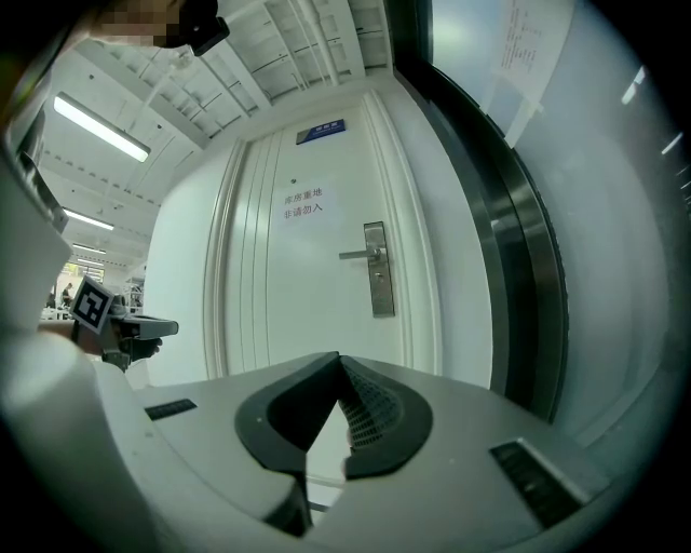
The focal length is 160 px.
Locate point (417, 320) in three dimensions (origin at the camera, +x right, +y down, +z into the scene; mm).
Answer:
(219, 138, 460)

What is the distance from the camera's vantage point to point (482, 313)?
1.388ft

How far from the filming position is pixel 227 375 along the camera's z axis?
0.610m

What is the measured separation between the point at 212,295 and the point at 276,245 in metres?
0.429

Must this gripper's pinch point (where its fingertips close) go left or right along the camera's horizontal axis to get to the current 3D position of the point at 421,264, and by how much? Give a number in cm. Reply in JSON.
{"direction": "right", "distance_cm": 24.6}

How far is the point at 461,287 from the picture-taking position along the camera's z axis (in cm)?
45.2

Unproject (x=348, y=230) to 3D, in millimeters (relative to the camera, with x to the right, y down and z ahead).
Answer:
(12, -168, 608)

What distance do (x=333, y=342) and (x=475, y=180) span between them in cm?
76.0

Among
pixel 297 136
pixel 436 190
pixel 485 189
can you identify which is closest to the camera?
pixel 485 189

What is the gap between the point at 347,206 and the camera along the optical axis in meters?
0.627

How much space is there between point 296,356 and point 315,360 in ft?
1.839

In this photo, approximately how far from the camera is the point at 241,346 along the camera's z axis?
2.064 feet

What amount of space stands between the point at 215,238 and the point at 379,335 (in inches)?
36.25

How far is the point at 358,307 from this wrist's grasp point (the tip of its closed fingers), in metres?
0.449

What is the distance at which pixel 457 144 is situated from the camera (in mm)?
469

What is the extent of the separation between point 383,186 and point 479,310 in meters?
0.557

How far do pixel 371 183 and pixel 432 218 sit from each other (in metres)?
0.292

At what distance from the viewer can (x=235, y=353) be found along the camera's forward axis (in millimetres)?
630

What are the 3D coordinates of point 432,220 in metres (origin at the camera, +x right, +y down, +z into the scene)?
(0.300, -0.185, 0.506)

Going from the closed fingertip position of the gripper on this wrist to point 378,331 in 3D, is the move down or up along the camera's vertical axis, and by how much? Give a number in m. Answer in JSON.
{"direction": "down", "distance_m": 0.134}

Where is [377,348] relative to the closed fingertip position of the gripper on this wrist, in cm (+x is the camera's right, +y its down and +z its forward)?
(11.4, 19.2, 40.1)

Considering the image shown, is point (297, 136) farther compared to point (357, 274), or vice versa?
point (297, 136)

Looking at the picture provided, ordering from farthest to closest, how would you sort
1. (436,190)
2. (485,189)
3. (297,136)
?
1. (297,136)
2. (436,190)
3. (485,189)

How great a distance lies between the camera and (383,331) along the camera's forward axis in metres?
0.514

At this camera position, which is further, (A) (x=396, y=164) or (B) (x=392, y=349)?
(A) (x=396, y=164)

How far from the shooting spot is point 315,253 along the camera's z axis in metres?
0.621
